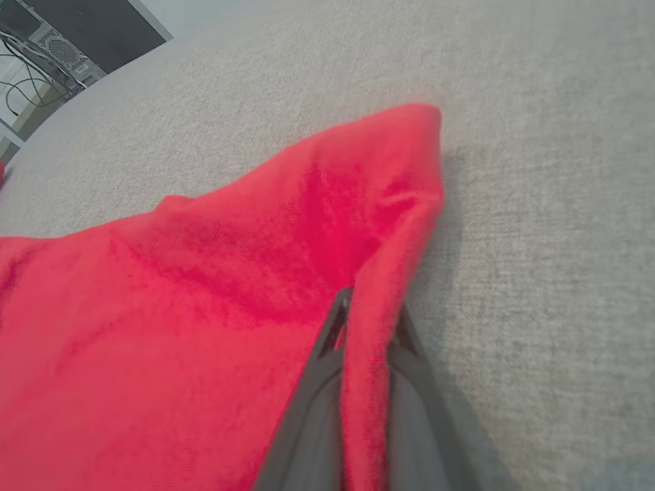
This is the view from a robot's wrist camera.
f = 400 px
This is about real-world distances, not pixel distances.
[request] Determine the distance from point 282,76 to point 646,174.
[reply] I get 159 millimeters.
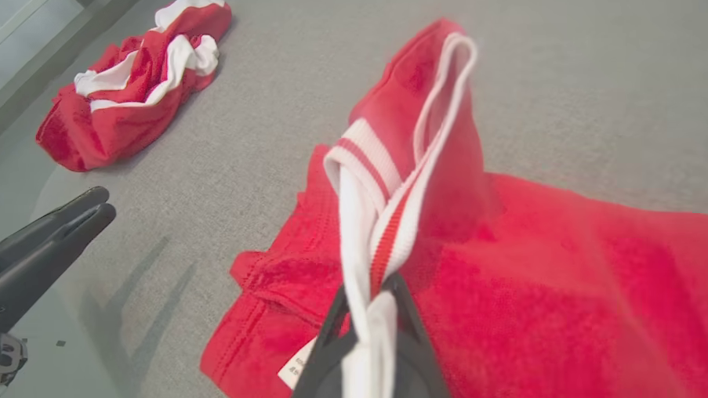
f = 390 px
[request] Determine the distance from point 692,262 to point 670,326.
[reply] I get 24 millimeters.
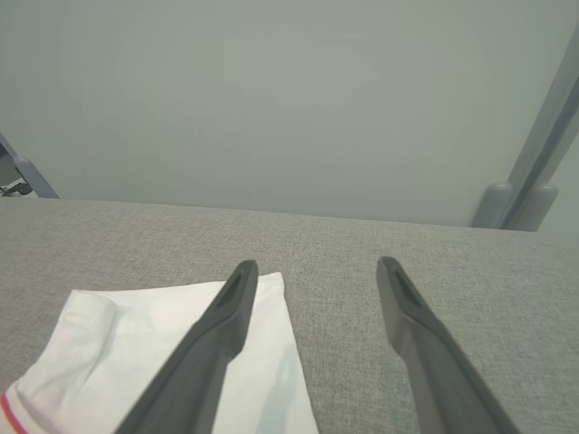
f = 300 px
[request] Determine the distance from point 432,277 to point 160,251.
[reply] I get 192 millimeters.
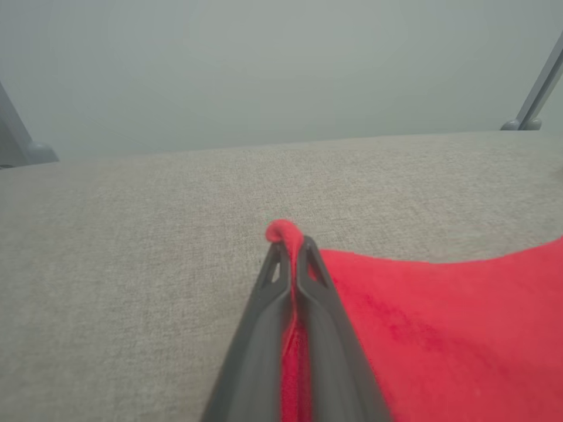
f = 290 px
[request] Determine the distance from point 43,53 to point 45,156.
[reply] I get 176 millimeters.
